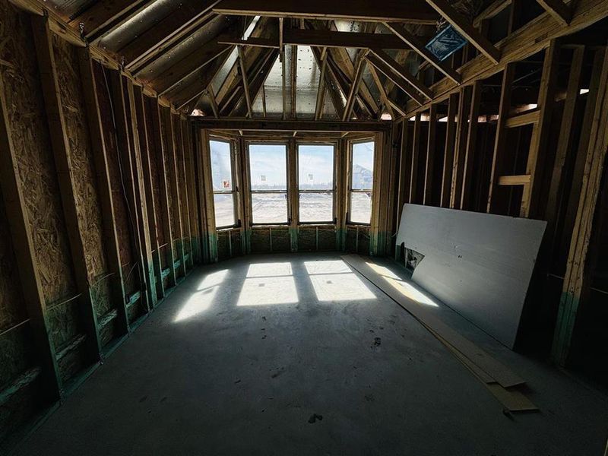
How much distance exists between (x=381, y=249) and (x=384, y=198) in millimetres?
1264

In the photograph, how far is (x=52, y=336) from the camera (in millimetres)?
2125

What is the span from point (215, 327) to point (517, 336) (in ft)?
11.4

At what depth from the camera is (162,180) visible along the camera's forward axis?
4180 millimetres

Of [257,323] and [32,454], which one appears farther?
[257,323]

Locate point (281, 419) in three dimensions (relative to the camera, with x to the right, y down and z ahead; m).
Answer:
(-0.17, 1.49, 1.92)

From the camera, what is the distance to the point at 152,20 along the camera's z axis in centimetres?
299

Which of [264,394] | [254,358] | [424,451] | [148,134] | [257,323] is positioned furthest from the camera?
[148,134]

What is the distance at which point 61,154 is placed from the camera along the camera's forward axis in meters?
2.21

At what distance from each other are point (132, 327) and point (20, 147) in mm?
2283

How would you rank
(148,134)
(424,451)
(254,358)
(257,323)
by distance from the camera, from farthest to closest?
(148,134) > (257,323) > (254,358) > (424,451)

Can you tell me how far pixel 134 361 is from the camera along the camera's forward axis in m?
2.60

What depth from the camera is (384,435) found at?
1.80 m

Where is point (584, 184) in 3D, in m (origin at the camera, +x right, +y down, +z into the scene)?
(2.52, -0.39, 2.23)

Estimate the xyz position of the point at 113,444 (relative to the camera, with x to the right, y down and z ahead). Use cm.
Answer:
(-134, 152, 175)

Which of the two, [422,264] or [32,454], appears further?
[422,264]

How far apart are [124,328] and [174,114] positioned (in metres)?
3.89

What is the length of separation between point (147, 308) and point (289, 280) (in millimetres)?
2350

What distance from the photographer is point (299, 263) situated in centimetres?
586

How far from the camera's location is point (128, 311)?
10.7 ft

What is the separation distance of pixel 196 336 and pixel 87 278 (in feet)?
4.26

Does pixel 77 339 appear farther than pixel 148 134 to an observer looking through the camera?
No

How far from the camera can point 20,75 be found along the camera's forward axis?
6.42 ft
